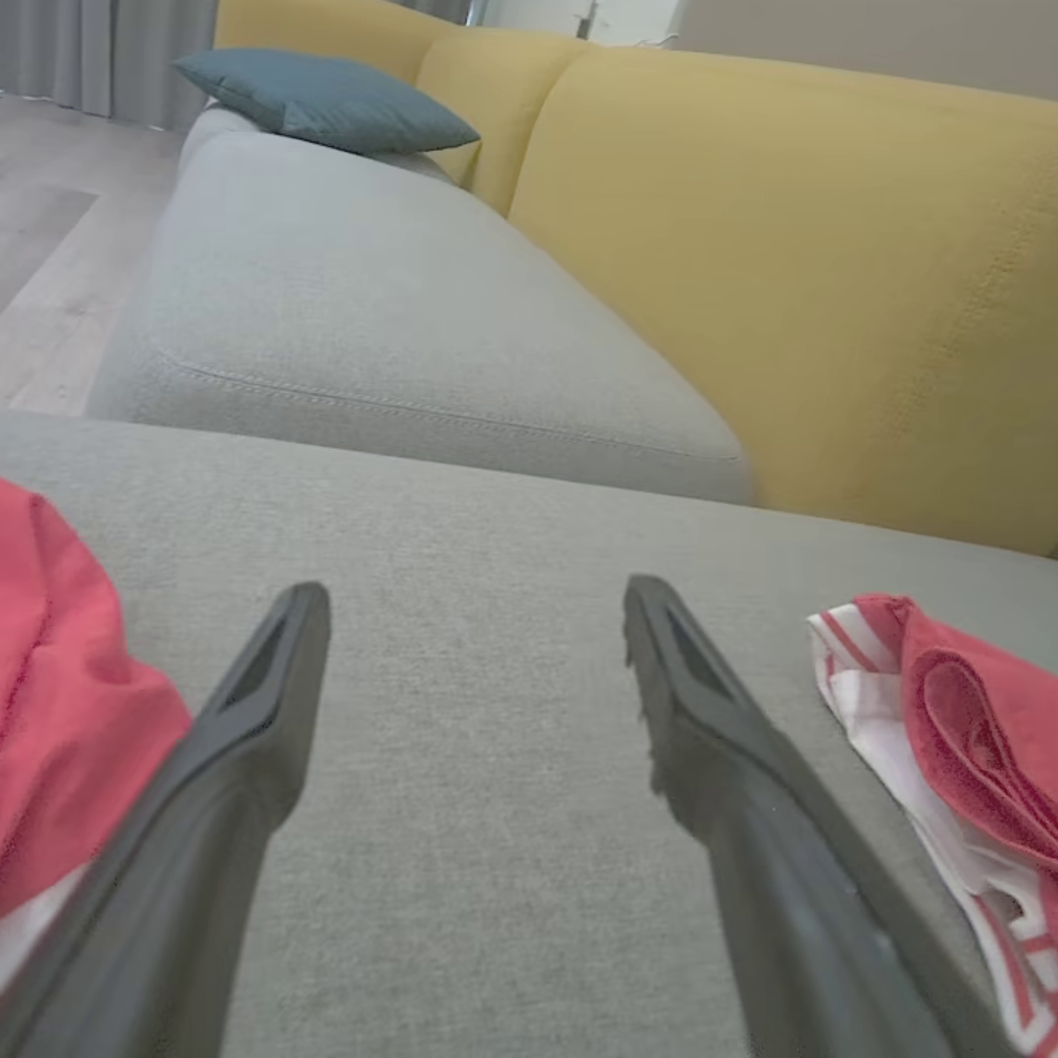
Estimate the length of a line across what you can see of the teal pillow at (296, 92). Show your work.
Physical size ~ 66.2 cm
Edge pixels: (175, 64), (478, 136)
Size in pixels = sqrt((478 - 175)**2 + (136 - 64)**2) = 311 px
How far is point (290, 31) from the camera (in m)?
2.35
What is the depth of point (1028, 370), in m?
0.59
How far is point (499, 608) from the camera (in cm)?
28.7
